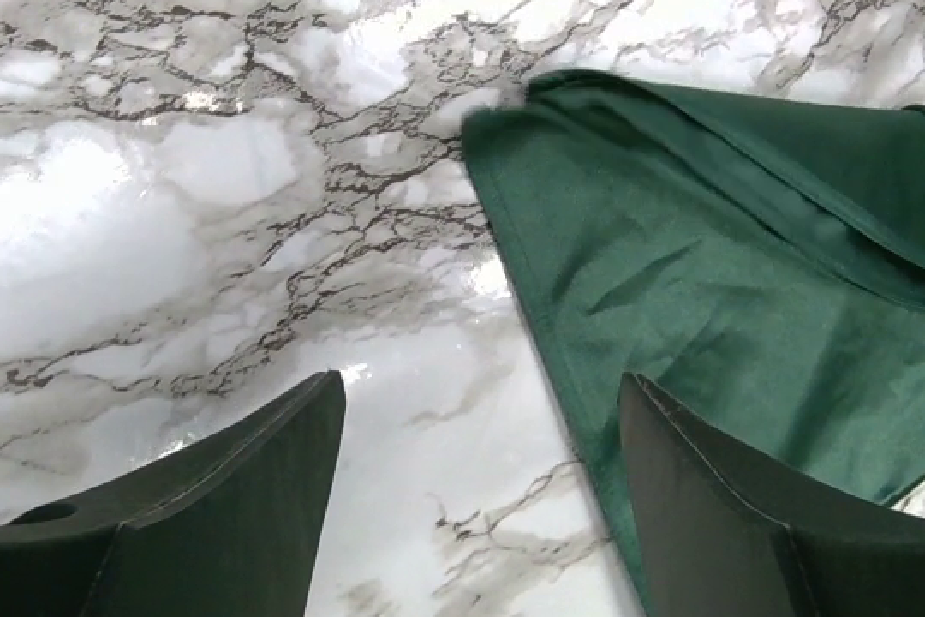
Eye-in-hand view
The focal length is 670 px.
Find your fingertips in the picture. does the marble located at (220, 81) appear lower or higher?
higher
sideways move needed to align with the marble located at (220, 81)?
6.8 centimeters to the left
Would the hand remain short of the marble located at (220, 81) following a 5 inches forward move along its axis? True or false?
false
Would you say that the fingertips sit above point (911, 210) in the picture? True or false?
false
